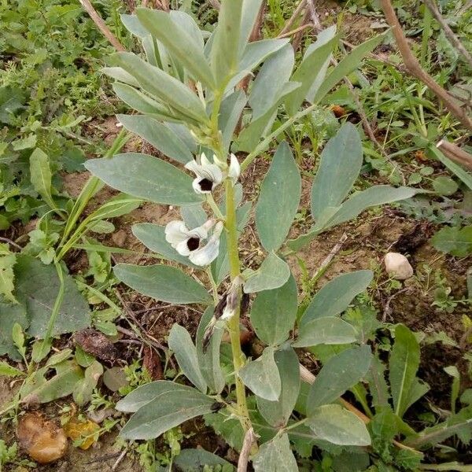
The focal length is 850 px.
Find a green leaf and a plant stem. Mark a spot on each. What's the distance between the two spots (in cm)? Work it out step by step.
Green leaf: at (145, 178), depth ≈ 49.7 cm
Plant stem: at (235, 318), depth ≈ 54.5 cm
Offset across the image ≈ 10.1 cm
Depth offset = 54.5 - 49.7 = 4.8 cm
Total distance = √(offset across the image² + depth offset²) = √(10.1² + 4.8²) = 11.2 cm
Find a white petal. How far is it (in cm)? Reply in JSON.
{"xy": [234, 169], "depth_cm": 47.0}
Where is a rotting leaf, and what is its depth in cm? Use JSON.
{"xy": [41, 438], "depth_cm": 71.9}
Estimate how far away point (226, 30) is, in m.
0.401
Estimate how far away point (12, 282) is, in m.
0.785
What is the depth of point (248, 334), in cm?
75.6
